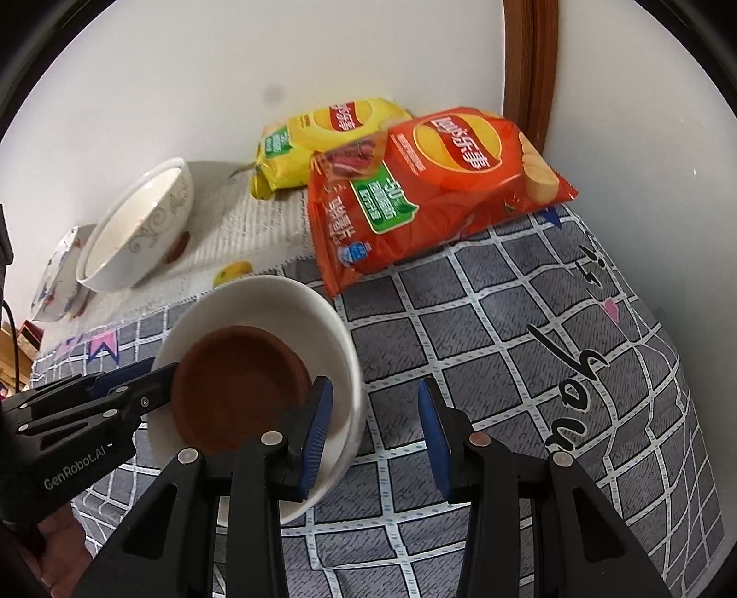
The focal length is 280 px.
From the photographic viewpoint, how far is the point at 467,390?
14.8cm

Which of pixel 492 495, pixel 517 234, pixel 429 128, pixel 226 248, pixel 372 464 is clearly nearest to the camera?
pixel 492 495

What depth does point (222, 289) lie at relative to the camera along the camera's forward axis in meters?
0.140

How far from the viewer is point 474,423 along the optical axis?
0.451 feet

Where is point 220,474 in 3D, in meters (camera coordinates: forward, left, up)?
(0.063, 0.044, -0.046)

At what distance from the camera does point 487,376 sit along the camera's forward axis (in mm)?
149

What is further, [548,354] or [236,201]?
[236,201]

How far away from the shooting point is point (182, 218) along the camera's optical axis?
0.243 m

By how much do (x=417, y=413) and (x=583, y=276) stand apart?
164 millimetres

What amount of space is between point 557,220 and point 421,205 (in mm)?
131

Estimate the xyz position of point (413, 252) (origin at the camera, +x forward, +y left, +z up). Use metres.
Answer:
(0.171, -0.024, 0.038)

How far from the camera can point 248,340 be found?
129 mm

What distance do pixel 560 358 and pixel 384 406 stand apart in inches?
4.31

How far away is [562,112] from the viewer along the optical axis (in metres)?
0.250

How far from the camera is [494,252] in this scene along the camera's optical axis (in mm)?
194

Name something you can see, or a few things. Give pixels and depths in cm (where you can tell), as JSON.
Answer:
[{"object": "patterned bowl", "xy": [60, 276]}, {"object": "white bowl", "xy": [277, 299], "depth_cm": 14.0}, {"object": "brown dish", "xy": [235, 387], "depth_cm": 12.6}]

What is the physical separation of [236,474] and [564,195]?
253mm

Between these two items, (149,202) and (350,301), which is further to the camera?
(149,202)
